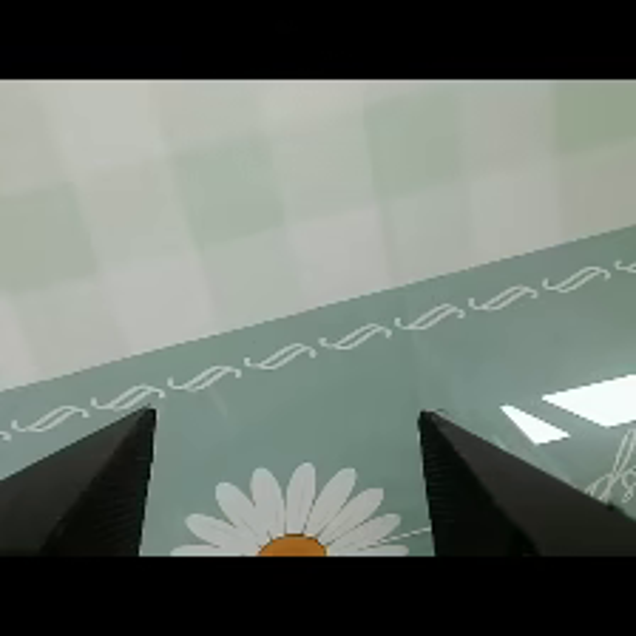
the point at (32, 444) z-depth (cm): 29.7
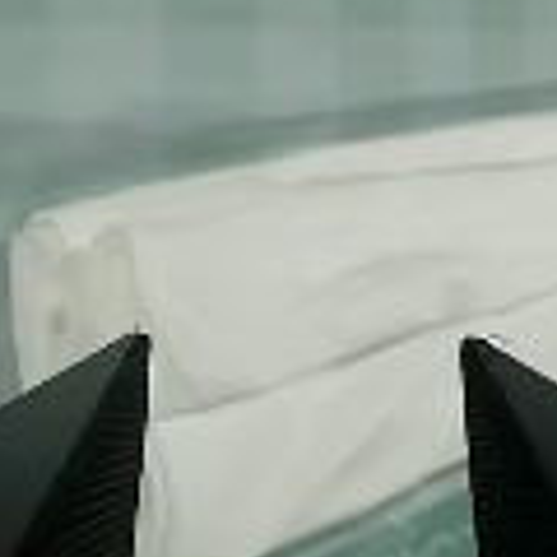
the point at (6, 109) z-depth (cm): 30.5
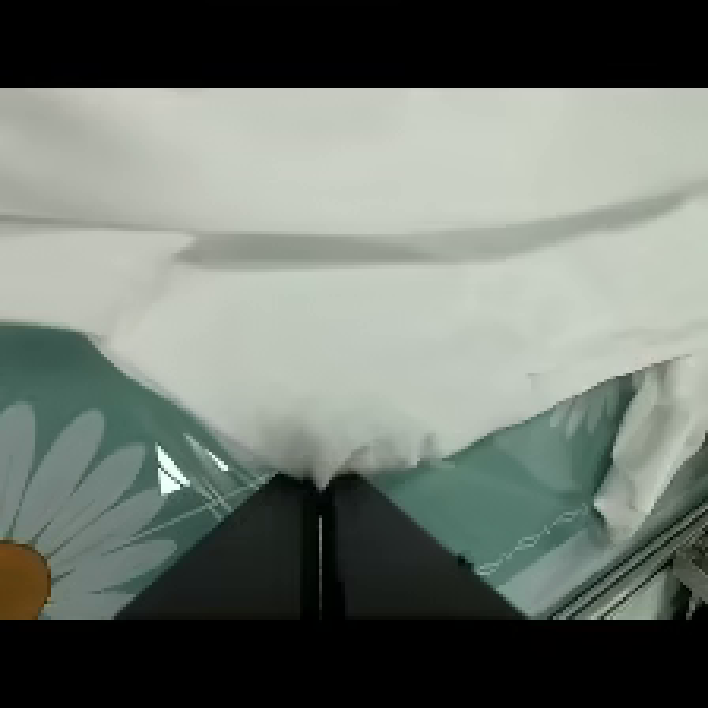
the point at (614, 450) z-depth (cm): 43.7
